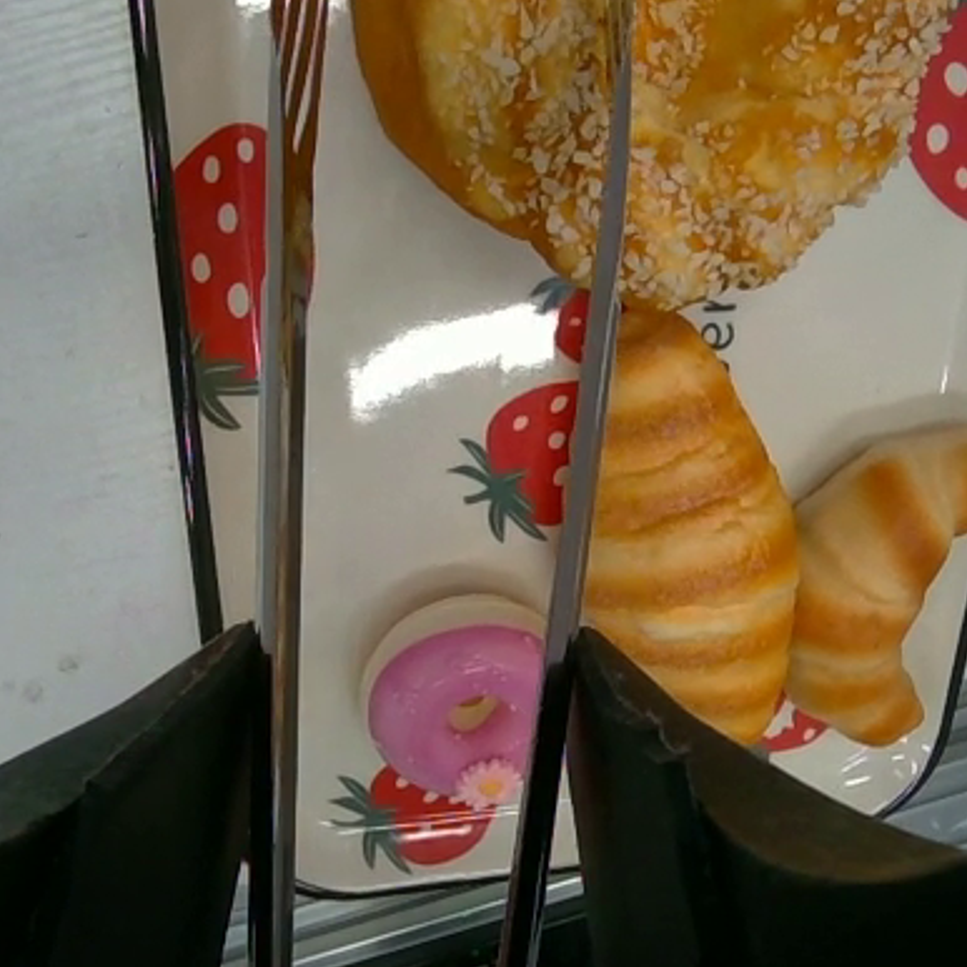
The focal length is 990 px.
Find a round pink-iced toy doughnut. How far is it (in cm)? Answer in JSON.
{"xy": [452, 675], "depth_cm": 29.8}
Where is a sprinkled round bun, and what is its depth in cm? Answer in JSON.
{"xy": [787, 36], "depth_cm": 19.6}
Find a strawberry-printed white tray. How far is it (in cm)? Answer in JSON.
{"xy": [442, 324], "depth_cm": 28.7}
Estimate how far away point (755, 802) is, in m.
0.082
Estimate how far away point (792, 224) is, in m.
0.214
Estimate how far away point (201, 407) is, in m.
0.278
